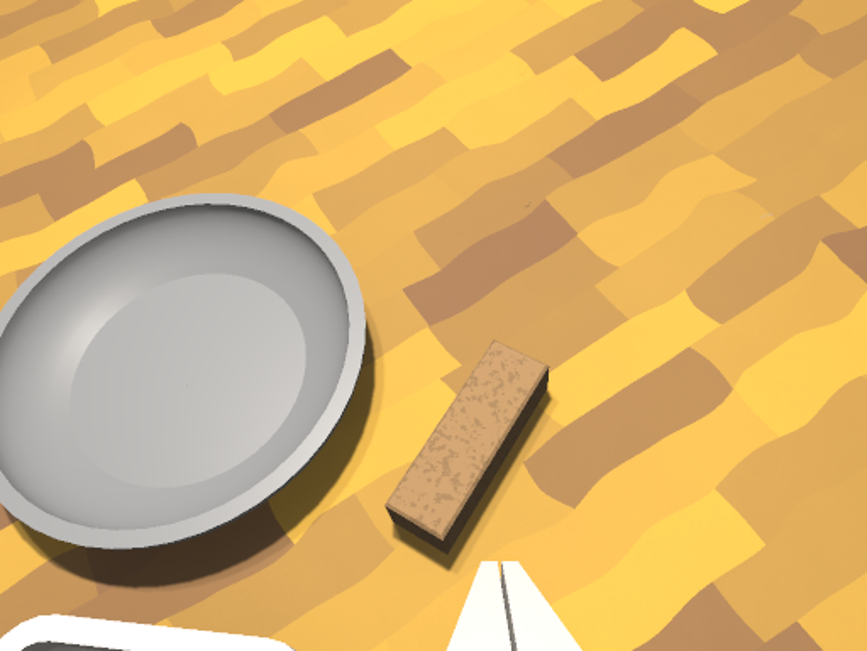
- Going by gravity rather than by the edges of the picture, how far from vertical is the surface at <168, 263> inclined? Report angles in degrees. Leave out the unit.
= 60
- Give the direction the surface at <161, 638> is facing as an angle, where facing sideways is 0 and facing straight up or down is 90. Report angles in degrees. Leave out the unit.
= 90
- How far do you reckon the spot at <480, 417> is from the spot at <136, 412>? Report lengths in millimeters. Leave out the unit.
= 102
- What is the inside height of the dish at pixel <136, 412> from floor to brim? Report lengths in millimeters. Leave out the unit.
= 15
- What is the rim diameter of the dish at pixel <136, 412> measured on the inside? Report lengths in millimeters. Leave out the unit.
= 104
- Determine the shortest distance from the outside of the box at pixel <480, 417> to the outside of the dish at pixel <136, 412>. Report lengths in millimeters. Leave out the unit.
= 22
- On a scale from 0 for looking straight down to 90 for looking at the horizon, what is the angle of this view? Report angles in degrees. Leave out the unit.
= 32
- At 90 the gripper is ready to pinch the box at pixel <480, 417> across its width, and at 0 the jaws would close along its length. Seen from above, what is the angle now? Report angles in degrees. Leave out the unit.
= 58
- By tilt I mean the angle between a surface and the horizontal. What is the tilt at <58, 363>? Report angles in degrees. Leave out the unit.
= 29
